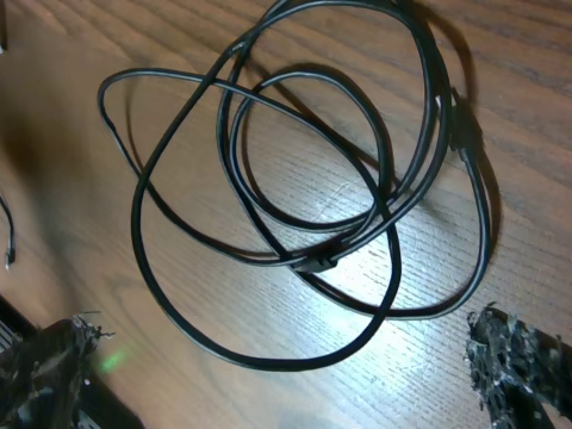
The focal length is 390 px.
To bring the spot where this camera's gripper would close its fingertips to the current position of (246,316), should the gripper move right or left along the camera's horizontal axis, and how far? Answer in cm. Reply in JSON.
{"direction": "left", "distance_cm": 2.5}

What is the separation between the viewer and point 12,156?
0.40 meters

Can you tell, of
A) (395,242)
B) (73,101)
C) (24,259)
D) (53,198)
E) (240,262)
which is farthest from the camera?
(24,259)

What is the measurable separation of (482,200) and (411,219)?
3.8 centimetres

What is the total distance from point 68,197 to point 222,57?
24.2 cm

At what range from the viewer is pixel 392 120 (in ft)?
0.66

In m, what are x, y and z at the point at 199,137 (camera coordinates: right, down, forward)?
(-0.060, -0.053, 0.264)

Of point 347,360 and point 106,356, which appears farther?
point 106,356

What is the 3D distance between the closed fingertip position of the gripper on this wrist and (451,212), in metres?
0.14

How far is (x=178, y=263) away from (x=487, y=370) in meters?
0.26

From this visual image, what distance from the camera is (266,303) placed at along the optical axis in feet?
0.91

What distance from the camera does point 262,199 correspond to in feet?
0.83

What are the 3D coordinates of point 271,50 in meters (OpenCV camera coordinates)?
(-0.009, -0.094, 0.221)

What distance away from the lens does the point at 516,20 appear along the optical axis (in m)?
0.16

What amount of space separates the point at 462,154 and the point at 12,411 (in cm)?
18.5

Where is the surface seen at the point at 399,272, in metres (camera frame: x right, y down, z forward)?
(0.063, 0.032, 0.220)

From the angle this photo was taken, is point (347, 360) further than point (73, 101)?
No

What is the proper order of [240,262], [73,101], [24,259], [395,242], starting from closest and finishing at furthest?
1. [395,242]
2. [240,262]
3. [73,101]
4. [24,259]

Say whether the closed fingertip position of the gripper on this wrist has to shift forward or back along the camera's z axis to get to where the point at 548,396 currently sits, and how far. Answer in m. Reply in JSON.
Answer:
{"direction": "back", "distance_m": 0.023}

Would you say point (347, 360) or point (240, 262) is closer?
point (347, 360)

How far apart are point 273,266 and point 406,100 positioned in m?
0.13

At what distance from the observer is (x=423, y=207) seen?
20.5 centimetres

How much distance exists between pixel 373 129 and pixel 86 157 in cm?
25.8

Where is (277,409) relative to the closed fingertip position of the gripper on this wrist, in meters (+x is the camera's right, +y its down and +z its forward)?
(-0.002, 0.119, 0.210)

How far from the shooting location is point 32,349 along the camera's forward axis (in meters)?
0.07

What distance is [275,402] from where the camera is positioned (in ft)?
0.99

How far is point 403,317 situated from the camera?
0.23 metres
